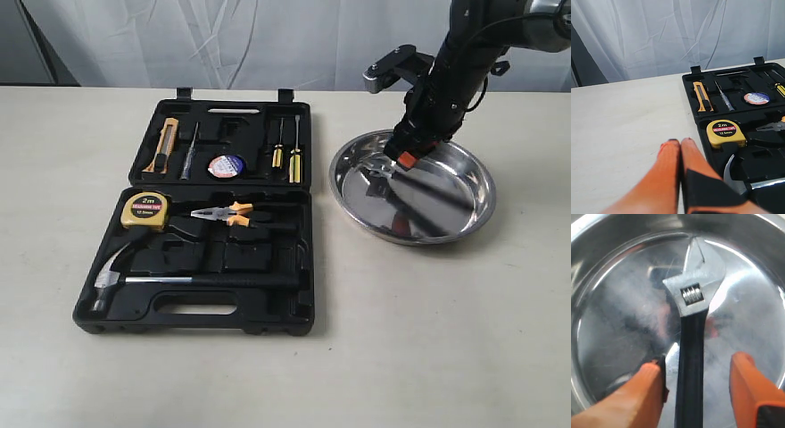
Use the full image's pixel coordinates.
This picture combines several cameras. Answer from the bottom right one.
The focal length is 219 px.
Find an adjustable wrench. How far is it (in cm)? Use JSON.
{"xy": [691, 299], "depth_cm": 17.6}
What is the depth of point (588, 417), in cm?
6.2
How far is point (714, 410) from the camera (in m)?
0.20
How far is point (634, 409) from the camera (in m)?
0.07
